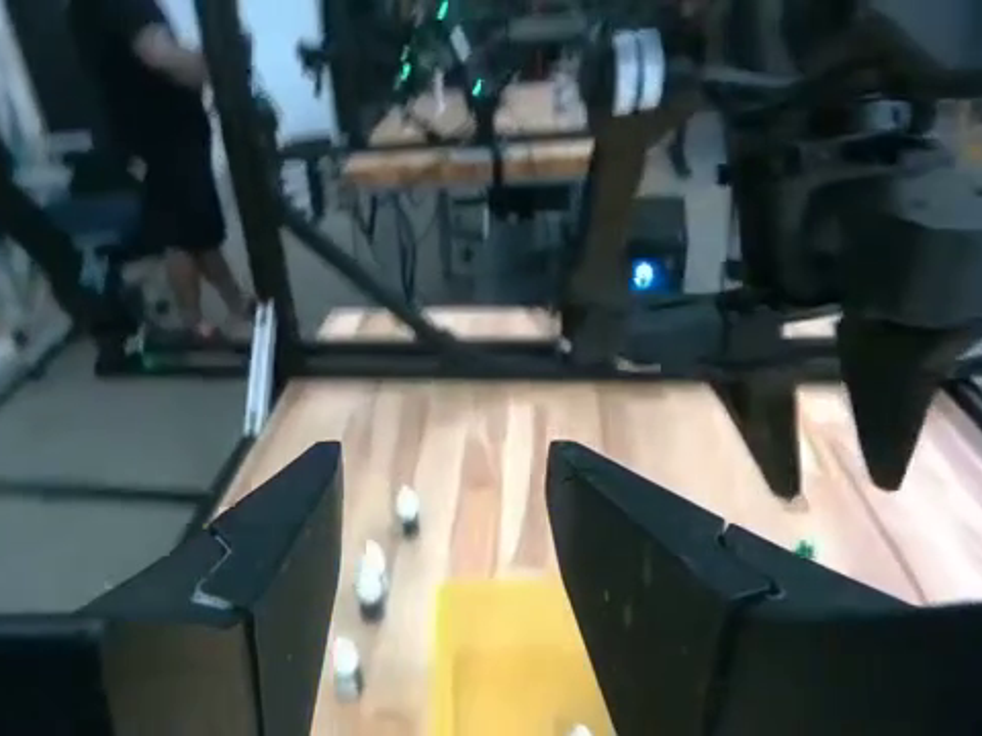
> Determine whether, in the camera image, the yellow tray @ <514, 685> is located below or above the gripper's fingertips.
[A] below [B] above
A
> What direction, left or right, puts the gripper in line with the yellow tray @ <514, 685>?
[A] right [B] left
A
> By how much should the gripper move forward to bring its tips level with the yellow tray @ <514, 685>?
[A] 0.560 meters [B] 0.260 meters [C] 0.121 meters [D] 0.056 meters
B
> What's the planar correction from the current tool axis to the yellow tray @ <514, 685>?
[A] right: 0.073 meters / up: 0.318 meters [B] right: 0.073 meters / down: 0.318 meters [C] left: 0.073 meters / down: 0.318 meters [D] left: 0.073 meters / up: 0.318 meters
B
